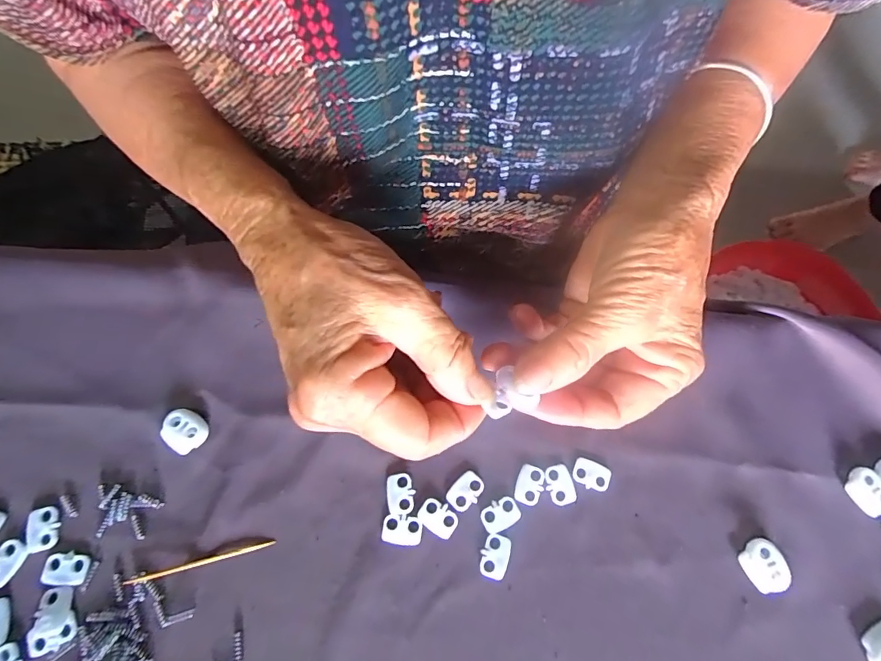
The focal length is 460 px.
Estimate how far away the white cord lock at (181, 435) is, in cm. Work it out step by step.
Edge pixels: (168, 413), (200, 446)
Real span ≈ 2.3 cm
Span in pixels = √((200 - 168)² + (446 - 413)²) = 46 px
Distance = focal length × real span / span in pixels = 460 × 2.3 / 46 = 23.0 cm
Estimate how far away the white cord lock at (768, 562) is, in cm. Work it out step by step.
Edge pixels: (747, 541), (784, 591)
Real span ≈ 2.9 cm
Span in pixels = √((784 - 747)² + (591 - 541)²) = 62 px
Distance = focal length × real span / span in pixels = 460 × 2.9 / 62 = 21.5 cm
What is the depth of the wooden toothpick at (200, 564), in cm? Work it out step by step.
Edge pixels: (122, 583), (275, 539)
Real span ≈ 7.1 cm
Span in pixels = √((275 - 122)² + (583 - 539)²) = 159 px
Distance = focal length × real span / span in pixels = 460 × 7.1 / 159 = 20.5 cm
